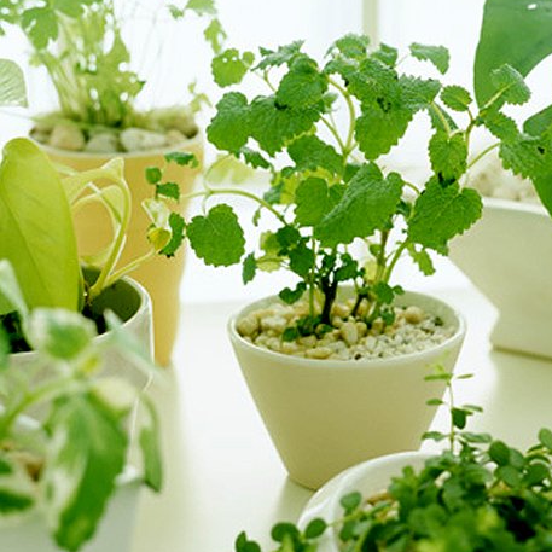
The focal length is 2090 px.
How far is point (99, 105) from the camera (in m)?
1.329
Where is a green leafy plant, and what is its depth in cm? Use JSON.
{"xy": [350, 166], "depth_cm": 113.3}
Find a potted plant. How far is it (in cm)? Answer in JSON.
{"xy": [492, 515], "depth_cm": 84.3}
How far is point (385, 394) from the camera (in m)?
1.119
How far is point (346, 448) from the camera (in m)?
1.138
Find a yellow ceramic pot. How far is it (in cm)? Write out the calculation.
Position in the image: (135, 239)
Edges: (118, 155), (169, 360)
Size in pixels = √((169 − 118)² + (360 − 155)²) = 211 px
Actual size ≈ 13.1 cm
Distance from the camera = focal length × actual size ÷ size in pixels = 2090 × 13.1 ÷ 211 = 129.8 cm
